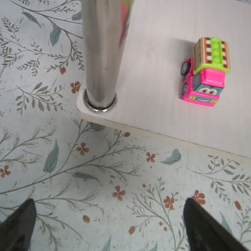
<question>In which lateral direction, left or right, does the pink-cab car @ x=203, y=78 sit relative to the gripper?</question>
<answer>Looks like right.</answer>
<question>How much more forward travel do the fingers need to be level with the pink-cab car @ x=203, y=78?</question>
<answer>Something like 0.072 meters.</answer>
